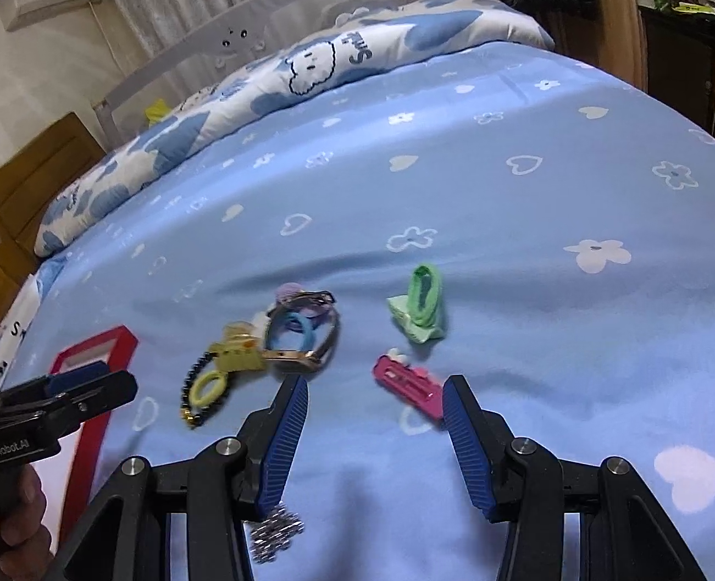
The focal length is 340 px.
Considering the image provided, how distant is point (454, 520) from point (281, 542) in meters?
0.091

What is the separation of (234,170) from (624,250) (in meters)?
0.616

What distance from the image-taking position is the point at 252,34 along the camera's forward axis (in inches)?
44.47

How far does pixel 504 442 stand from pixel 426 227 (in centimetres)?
21.8

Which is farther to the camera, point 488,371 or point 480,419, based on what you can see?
point 488,371

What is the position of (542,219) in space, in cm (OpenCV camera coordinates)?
(13.8, -5.4, 22.3)

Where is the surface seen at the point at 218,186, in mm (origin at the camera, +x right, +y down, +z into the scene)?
(-258, -193, 568)

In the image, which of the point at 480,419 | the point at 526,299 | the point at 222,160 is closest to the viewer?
the point at 480,419

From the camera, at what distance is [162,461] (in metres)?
0.205

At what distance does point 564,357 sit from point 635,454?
66 mm

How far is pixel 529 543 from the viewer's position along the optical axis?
0.043 metres

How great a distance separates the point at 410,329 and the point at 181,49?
1.739m

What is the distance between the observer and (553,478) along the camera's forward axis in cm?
5.9

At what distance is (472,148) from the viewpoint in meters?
0.336

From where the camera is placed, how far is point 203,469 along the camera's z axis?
0.066 m

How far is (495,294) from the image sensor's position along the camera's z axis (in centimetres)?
19.6

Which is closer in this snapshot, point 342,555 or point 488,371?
point 342,555

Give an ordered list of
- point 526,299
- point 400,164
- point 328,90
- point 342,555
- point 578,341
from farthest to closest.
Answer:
point 328,90 → point 400,164 → point 526,299 → point 578,341 → point 342,555

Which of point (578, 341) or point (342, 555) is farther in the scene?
point (578, 341)

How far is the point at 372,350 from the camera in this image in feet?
0.693

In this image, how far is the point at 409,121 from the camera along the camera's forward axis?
455mm

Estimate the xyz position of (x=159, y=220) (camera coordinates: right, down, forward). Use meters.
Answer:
(-0.403, -0.141, 0.591)

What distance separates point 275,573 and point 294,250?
271 millimetres
